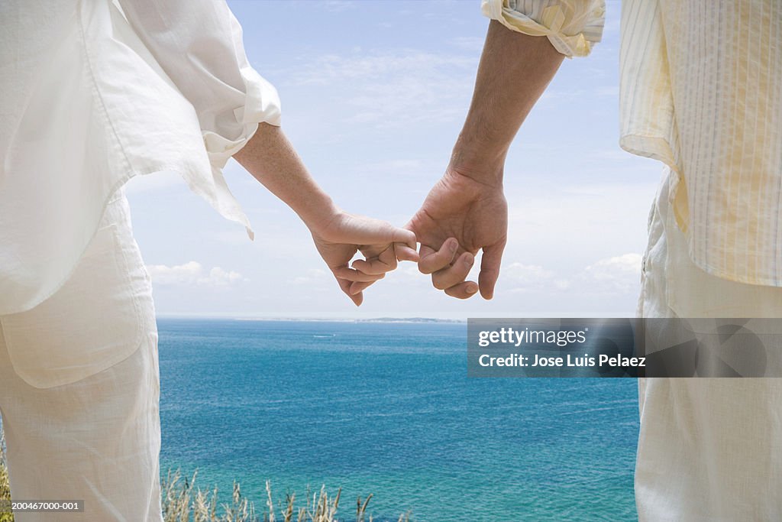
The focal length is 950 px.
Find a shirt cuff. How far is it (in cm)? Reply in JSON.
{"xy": [247, 118], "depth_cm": 130.5}
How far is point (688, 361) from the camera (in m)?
1.173
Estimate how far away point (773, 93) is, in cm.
107.3
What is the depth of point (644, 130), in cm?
110.2
